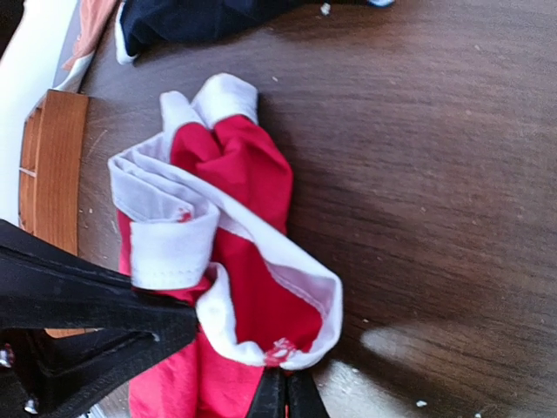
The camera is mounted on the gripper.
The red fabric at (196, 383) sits 5.7 centimeters from the gripper's fingertips.
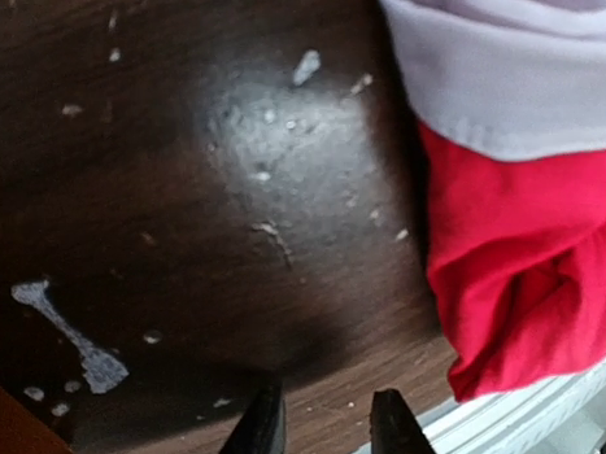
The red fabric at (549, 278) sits 5.9 centimeters from the gripper's fingertips.
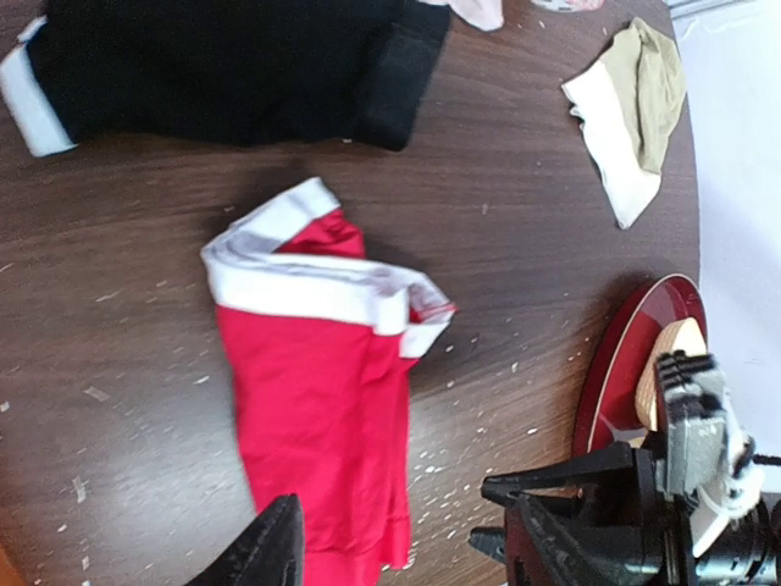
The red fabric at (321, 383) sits 12.2 centimeters from the gripper's fingertips.
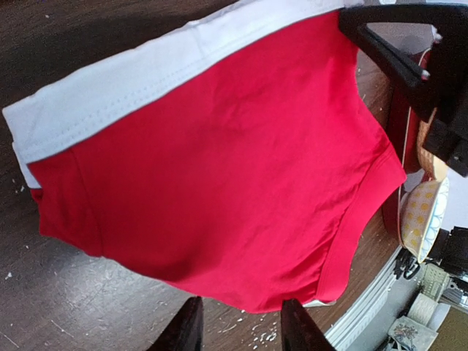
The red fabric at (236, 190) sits 5.7 centimeters from the gripper's fingertips.
